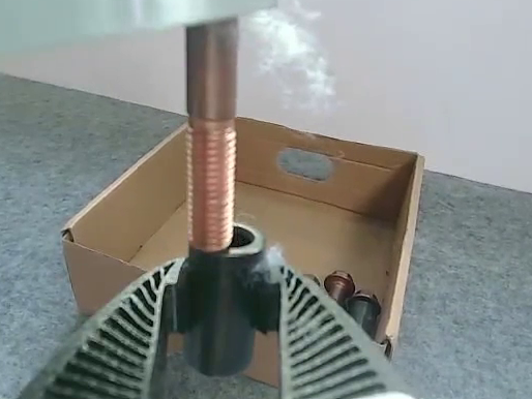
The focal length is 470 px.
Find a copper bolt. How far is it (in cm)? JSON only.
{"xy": [211, 51], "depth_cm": 8.9}
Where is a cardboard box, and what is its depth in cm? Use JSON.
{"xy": [347, 218], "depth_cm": 39.7}
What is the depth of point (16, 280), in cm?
32.0
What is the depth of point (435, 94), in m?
0.440
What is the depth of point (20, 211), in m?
0.385
